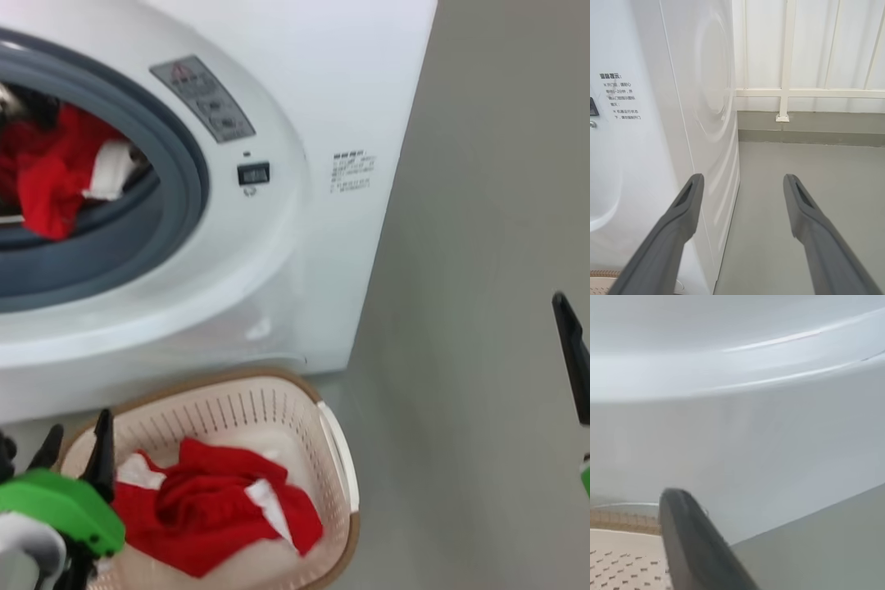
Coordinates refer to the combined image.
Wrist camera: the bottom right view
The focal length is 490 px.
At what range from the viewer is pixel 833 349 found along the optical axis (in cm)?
23.3

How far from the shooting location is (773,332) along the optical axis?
9.05 inches

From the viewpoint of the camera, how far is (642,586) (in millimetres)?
349

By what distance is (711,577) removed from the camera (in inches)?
3.20

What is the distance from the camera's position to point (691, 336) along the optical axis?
0.748ft

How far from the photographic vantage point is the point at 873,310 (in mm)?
227

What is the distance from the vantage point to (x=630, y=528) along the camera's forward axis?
1.088 feet

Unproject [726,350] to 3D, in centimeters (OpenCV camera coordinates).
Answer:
(-0.6, -4.1, 23.2)

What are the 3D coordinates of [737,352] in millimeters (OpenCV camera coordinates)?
(-1, -39, 233)

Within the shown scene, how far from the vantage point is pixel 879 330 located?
0.753ft

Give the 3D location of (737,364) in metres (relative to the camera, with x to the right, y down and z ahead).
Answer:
(-0.001, -0.034, 0.234)

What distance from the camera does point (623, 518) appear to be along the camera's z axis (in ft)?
1.107
